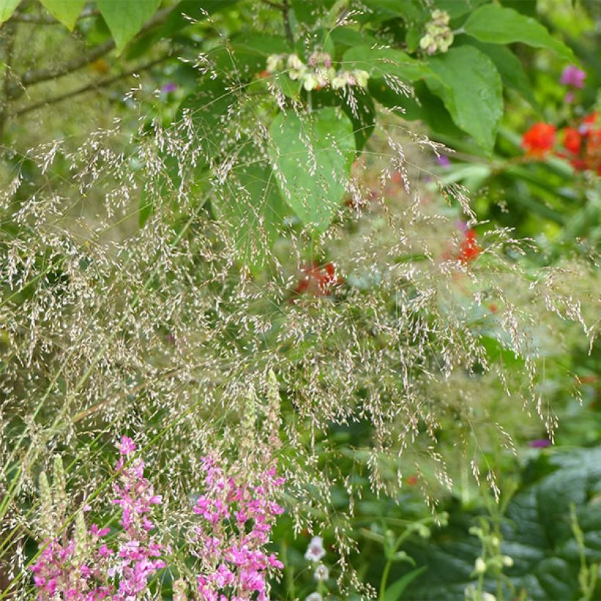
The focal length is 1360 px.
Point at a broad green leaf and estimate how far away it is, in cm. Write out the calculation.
Position in the image: (313, 163)
Edge pixels: (311, 113), (317, 231)
Span in the image = √((317 - 311)² + (231 - 113)²) = 118 px
True span ≈ 9.1 cm
Distance from the camera = focal length · true span / span in the image = 1360 · 9.1 / 118 = 104.9 cm
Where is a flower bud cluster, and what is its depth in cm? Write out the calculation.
Position in the image: (316, 72)
Edge pixels: (267, 61), (366, 81)
Span in the image = √((366 - 267)² + (81 - 61)²) = 101 px
True span ≈ 8.1 cm
Distance from the camera = focal length · true span / span in the image = 1360 · 8.1 / 101 = 109.1 cm
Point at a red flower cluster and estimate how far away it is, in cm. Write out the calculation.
Position in the image: (318, 280)
Edge pixels: (294, 289), (338, 275)
Span in the image = √((338 - 294)² + (289 - 275)²) = 46 px
True span ≈ 4.0 cm
Distance from the camera = focal length · true span / span in the image = 1360 · 4.0 / 46 = 118.3 cm
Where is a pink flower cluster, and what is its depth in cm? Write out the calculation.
Position in the image: (134, 527)
Edge pixels: (130, 439), (137, 597)
Span in the image = √((137 - 130)² + (597 - 439)²) = 158 px
True span ≈ 10.8 cm
Distance from the camera = focal length · true span / span in the image = 1360 · 10.8 / 158 = 93.0 cm
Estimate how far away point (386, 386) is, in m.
1.028
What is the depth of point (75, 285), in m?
0.975
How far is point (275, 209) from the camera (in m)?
1.116
